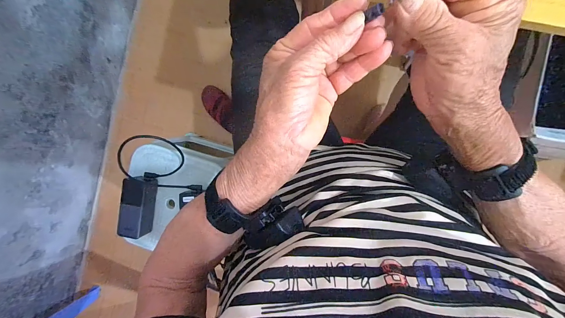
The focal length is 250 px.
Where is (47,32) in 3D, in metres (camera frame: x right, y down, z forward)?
(-0.623, -0.334, 0.664)

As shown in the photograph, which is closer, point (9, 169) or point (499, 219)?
point (499, 219)

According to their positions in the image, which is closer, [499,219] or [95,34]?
[499,219]

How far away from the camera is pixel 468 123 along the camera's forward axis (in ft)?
0.63

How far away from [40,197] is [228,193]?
865 millimetres

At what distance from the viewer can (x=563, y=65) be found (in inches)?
25.93

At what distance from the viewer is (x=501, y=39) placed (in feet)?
0.53

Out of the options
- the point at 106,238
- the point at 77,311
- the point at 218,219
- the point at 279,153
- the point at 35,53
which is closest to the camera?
the point at 279,153

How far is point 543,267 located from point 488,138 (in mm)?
148

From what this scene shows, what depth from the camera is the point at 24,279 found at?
77.0cm

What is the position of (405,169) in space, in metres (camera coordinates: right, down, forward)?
(0.134, 0.012, 0.273)

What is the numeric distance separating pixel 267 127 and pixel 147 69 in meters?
0.89

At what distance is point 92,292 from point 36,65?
797 millimetres

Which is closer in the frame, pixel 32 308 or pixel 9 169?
pixel 9 169

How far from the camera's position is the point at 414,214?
0.22 meters

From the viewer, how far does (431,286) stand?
0.578 feet

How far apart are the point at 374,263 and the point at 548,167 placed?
0.91 meters

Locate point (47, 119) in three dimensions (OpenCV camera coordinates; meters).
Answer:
(-0.679, -0.115, 0.723)

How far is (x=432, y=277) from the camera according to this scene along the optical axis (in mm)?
180

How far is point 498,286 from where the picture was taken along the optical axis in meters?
0.17

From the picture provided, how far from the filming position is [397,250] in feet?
0.64

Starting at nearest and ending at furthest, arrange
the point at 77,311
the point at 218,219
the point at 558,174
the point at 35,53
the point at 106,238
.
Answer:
the point at 218,219 < the point at 35,53 < the point at 558,174 < the point at 77,311 < the point at 106,238

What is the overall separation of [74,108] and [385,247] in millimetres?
973
